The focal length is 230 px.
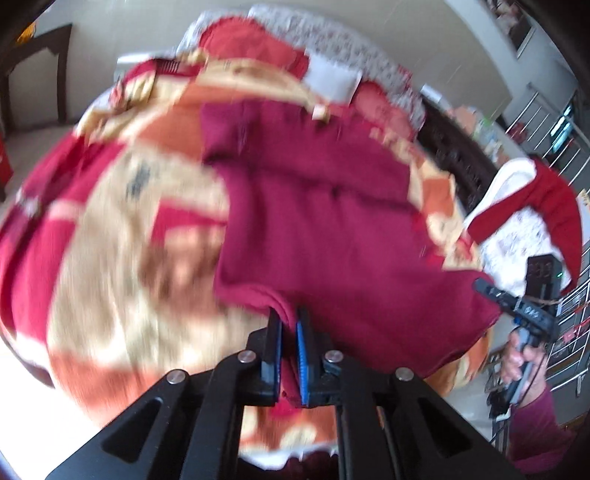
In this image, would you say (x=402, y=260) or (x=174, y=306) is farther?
(x=402, y=260)

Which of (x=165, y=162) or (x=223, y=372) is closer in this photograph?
(x=223, y=372)

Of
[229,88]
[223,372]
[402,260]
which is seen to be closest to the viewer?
[223,372]

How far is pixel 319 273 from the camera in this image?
0.791 ft

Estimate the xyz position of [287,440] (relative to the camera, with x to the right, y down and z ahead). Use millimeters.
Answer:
(-4, 175, 142)

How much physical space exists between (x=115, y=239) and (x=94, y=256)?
0.028 metres

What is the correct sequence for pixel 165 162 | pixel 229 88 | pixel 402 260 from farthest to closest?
1. pixel 229 88
2. pixel 402 260
3. pixel 165 162

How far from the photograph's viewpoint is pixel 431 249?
397 mm

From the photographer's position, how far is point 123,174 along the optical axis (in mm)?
198

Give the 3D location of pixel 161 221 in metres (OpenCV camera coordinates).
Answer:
(-0.137, -0.021, 0.205)

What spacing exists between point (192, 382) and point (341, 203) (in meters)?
0.312

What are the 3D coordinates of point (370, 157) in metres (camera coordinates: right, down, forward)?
(0.146, -0.159, 0.403)

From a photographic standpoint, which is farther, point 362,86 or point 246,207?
point 362,86

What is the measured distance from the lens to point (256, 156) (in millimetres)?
289

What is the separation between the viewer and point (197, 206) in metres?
0.237

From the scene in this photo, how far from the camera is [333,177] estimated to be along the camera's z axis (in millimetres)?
344

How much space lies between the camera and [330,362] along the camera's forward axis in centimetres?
7.4

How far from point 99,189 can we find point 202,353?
0.199m

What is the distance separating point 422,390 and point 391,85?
1331 millimetres

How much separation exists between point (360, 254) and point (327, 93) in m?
0.788

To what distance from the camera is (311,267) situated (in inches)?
9.50

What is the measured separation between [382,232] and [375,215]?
0.036m

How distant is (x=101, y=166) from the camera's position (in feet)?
0.612
